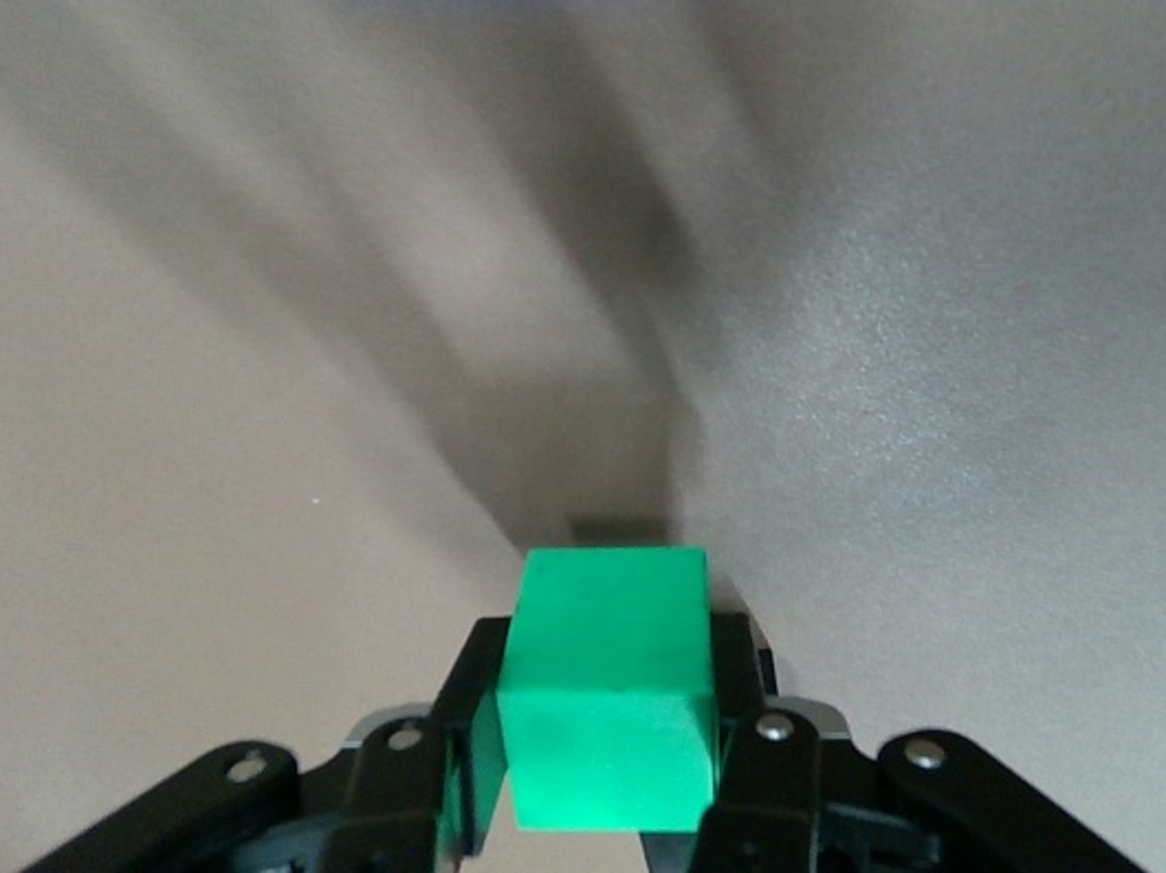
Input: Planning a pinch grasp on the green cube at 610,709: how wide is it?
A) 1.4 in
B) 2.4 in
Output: A
